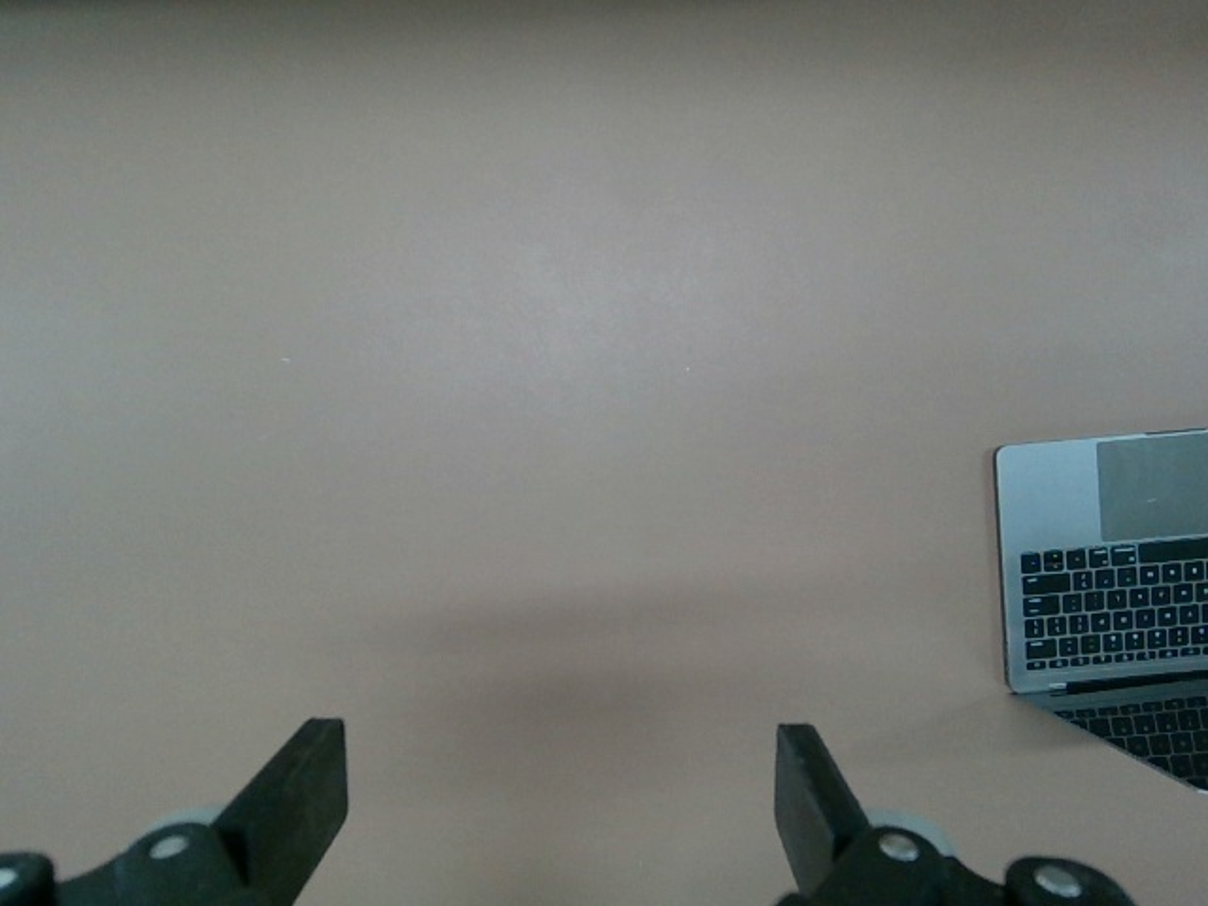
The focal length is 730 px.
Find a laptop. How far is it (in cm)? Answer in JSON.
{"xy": [1101, 514], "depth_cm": 60.7}
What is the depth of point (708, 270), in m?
0.598
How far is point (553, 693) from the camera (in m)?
0.613
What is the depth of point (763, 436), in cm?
60.5
